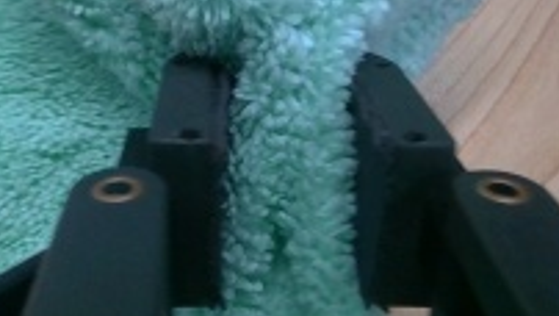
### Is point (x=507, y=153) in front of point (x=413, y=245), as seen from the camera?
No

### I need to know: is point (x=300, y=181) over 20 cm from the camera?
No

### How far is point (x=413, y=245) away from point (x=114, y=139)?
Looks like 5.4 cm.

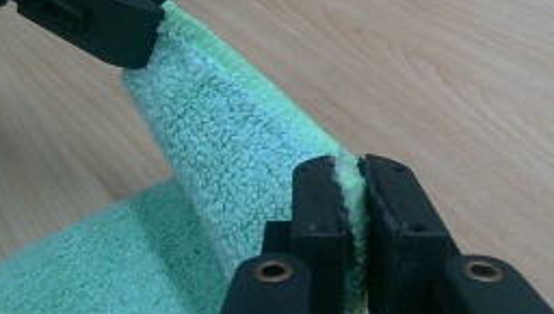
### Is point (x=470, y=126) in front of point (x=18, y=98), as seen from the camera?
Yes

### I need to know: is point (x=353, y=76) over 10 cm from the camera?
Yes

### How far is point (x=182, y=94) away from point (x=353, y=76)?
Looks like 15.3 cm.

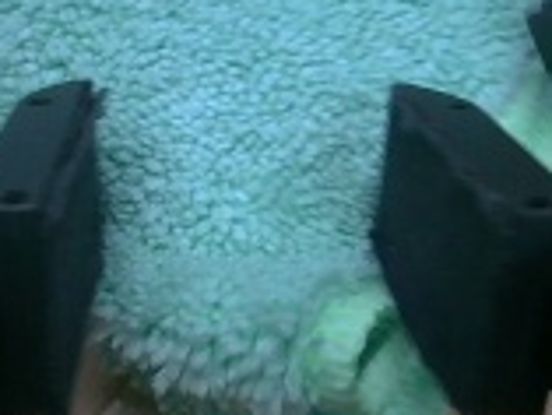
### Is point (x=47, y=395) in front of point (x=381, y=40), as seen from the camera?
Yes

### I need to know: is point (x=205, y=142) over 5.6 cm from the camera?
Yes

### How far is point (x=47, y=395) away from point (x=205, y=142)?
Looks like 4.2 cm.

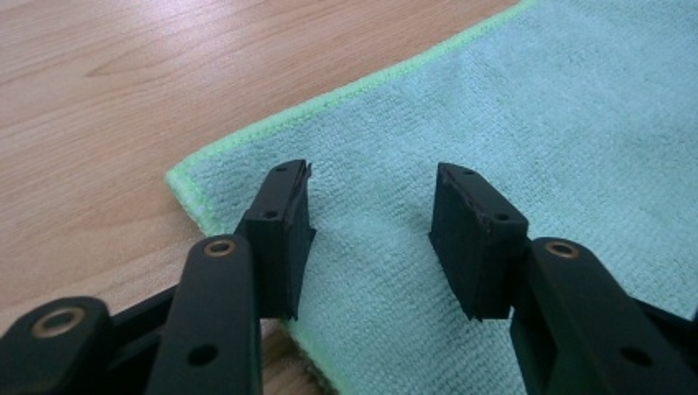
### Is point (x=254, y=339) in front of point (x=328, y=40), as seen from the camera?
Yes

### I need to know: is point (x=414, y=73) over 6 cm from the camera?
Yes

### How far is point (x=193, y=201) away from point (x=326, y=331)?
Looks like 4.8 cm.

